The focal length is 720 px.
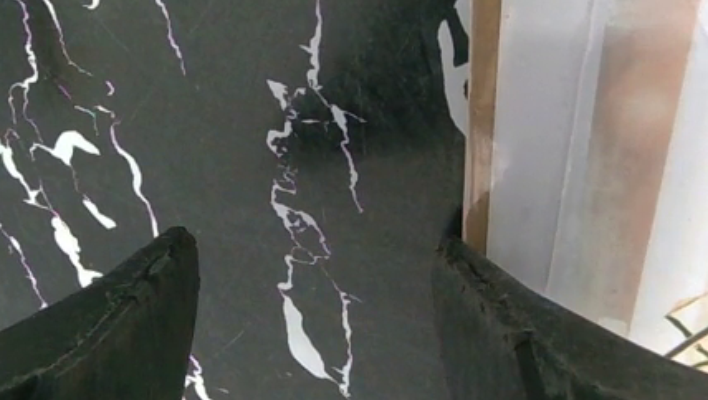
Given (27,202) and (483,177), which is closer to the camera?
(483,177)

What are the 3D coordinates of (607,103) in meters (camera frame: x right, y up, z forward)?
(0.042, 0.016, 0.119)

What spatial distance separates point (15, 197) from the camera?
20.1 cm

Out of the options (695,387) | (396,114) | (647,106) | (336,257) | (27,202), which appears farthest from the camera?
(27,202)

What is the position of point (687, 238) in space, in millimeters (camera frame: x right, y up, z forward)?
(58, -7, 126)

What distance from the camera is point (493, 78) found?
12.5 cm

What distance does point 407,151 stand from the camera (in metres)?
0.142

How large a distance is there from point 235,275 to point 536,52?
0.097 meters

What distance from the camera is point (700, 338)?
0.135 metres

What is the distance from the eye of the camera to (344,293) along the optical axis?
170 millimetres

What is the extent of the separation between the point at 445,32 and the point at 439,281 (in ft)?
0.161

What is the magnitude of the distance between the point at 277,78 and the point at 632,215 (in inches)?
2.84

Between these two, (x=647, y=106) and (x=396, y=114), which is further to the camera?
(x=396, y=114)

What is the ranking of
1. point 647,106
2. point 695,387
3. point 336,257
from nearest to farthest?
point 695,387
point 647,106
point 336,257

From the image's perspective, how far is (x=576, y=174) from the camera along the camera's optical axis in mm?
128

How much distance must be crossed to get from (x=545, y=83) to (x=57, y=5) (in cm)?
10.8

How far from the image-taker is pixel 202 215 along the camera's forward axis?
17.5 cm

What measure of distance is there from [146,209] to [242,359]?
5.0 centimetres

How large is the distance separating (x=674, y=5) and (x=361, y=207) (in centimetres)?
7.3

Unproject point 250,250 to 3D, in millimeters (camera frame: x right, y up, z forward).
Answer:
(-25, -12, 175)

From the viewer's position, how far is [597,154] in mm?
125

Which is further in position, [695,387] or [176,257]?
[176,257]

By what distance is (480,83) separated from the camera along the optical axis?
12.7 centimetres
